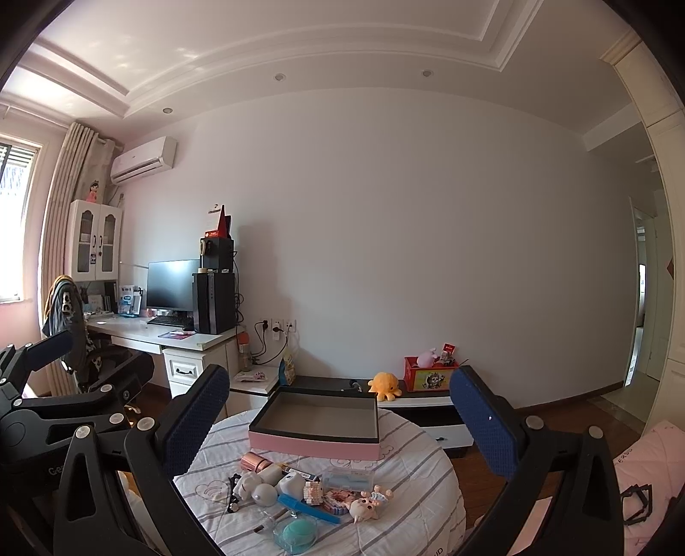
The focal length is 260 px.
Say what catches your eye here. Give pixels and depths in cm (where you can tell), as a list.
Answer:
- low cabinet [424,402]: 132.8 cm
- open pink box [315,445]: 47.9 cm
- striped cloth [411,475]: 40.8 cm
- teal round case [298,531]
- white toy [253,486]: 33.2 cm
- blue stick [306,508]: 30.5 cm

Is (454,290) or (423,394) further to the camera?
(454,290)

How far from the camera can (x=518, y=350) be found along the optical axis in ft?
5.27

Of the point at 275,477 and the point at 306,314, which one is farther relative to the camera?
the point at 306,314

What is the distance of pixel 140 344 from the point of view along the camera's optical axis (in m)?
1.26

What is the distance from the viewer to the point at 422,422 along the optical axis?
4.251ft

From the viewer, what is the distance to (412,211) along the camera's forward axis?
1.65m

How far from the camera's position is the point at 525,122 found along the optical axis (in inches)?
58.78

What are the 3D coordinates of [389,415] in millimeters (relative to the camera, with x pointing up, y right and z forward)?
(-337, 143, 659)

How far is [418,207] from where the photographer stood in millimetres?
1644

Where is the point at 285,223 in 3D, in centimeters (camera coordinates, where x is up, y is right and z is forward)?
(46.7, -35.0, 172.3)

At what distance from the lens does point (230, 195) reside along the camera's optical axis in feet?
5.76

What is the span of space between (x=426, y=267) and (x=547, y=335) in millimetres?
1188

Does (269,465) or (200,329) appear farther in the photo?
(200,329)

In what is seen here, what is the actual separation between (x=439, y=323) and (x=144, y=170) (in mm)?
2773

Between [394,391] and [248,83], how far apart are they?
7.905 ft

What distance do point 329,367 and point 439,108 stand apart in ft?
7.00

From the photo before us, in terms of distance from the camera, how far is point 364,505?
0.31 meters
